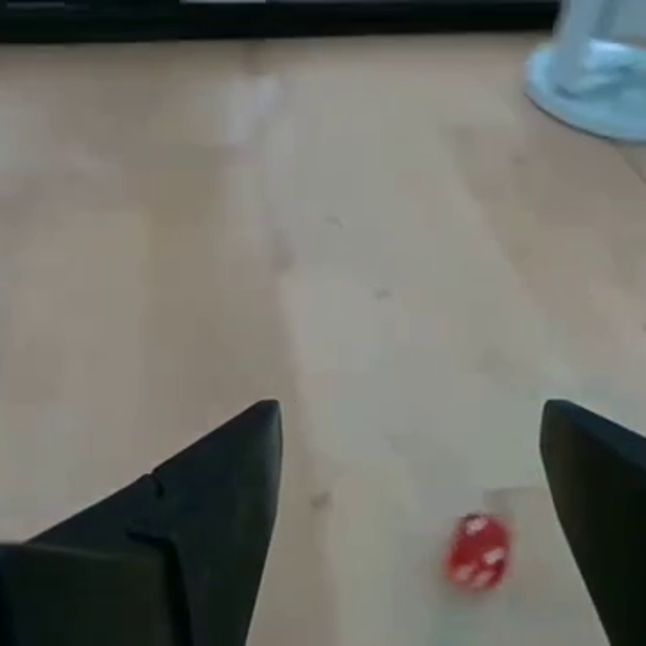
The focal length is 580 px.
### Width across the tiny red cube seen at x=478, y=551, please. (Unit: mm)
Best guess: 16mm.

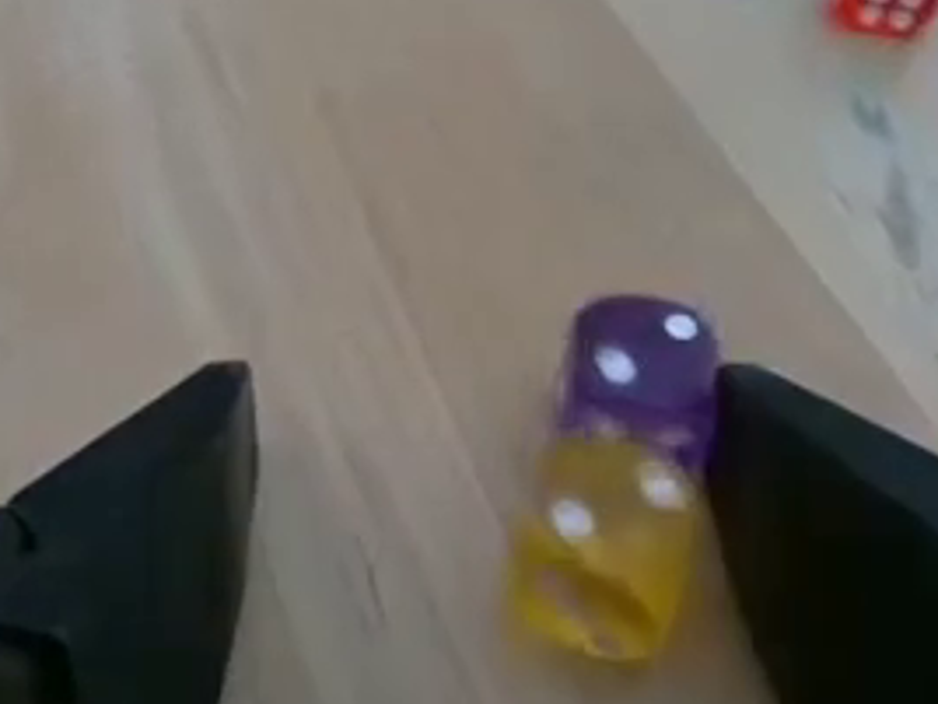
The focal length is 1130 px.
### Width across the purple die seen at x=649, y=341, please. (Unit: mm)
Best guess: 14mm.

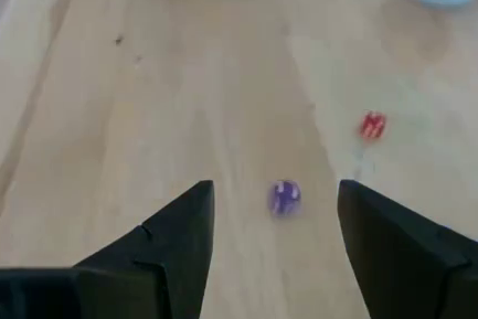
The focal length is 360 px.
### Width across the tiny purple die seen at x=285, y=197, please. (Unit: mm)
Best guess: 19mm.

